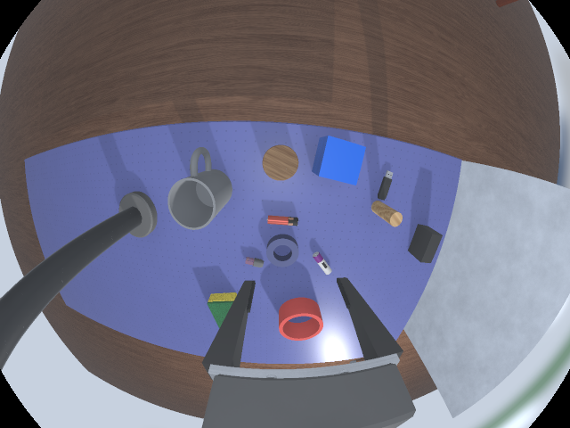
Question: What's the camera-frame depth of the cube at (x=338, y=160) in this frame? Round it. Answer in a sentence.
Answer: It's 10 in away.

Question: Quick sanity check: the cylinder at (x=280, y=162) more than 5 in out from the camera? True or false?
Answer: True.

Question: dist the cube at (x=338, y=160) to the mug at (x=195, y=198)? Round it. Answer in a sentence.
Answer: That's roughly 9 in.

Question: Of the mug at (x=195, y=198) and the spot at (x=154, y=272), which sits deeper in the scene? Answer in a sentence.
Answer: The spot at (x=154, y=272), it's more distant.

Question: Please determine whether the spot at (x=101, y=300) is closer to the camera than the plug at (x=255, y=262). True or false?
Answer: False.

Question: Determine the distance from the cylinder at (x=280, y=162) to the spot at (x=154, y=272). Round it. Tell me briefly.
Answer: 14 in or so.

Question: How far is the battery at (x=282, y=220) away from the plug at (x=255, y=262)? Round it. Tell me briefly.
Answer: Roughly 4 in in a straight line.

